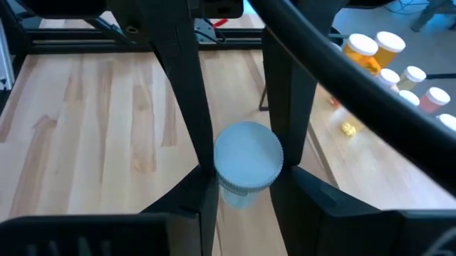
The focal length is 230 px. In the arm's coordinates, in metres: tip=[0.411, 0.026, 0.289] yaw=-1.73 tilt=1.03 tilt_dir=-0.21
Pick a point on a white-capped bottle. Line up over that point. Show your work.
White-capped bottle: at (248, 160)
Spot straight below the gripper: (249, 165)
Error right in the image ≈ -0.004 m
Error up in the image ≈ -0.011 m (measured parallel to the ground, though from here the point appears above the landing spot)
Image right, in the arm's axes = (cos(yaw), sin(yaw)) = (cos(-1.73), sin(-1.73)) = (-0.159, -0.987)
Image up, in the arm's axes = (-sin(yaw), cos(yaw)) = (0.987, -0.159)
Move = error right * image right + error up * image up = -0.004 * (-0.159, -0.987) + (-0.011) * (0.987, -0.159) = (-0.010, 0.006) m
Goal = tip + move = (0.411, 0.026) + (-0.010, 0.006) = (0.401, 0.032) m
Distance to move = sqrt((-0.010)^2 + 0.006^2) = 0.012 m
Already lined up (within 0.02 m)? 0.012 < 0.02, so yes
